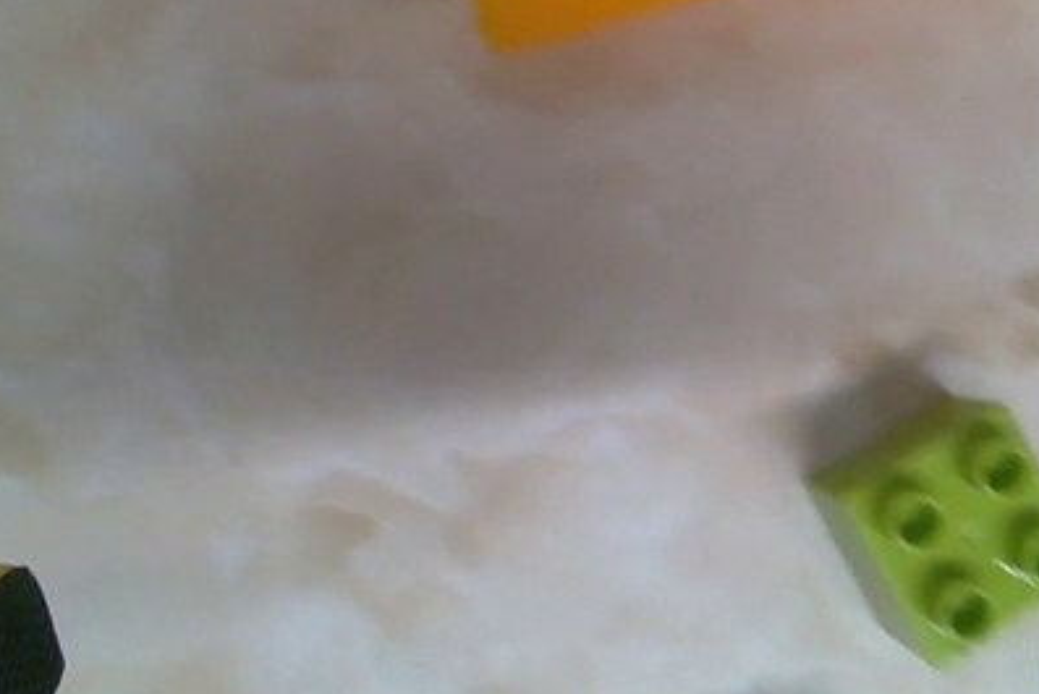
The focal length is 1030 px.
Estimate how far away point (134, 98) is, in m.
0.18
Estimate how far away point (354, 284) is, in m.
0.18
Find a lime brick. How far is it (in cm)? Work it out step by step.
Pixel: (953, 525)
Edges: (896, 429), (1008, 624)
Span in pixels = √((1008 - 896)² + (624 - 429)²) = 225 px
Real span ≈ 3.5 cm
Distance from the camera = focal length · real span / span in pixels = 1030 · 3.5 / 225 = 16.0 cm
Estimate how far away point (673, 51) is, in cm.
18.6
